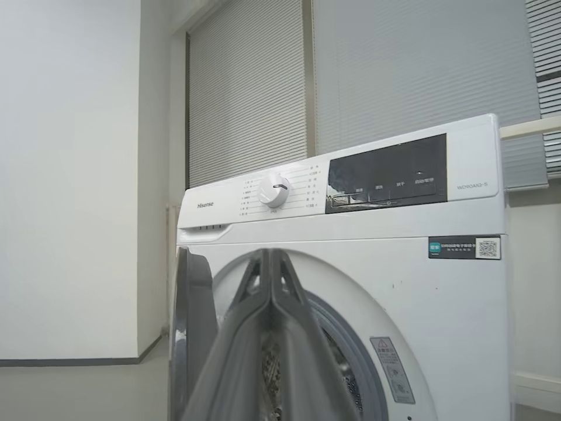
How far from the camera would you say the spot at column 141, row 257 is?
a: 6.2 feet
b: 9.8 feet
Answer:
a
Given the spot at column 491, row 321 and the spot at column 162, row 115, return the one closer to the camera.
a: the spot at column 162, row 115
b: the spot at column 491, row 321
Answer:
b
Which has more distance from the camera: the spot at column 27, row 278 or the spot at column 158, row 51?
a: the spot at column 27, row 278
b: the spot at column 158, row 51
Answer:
b
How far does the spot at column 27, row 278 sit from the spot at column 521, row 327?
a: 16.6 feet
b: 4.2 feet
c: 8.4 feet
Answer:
c
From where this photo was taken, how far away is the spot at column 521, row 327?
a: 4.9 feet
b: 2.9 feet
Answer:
b
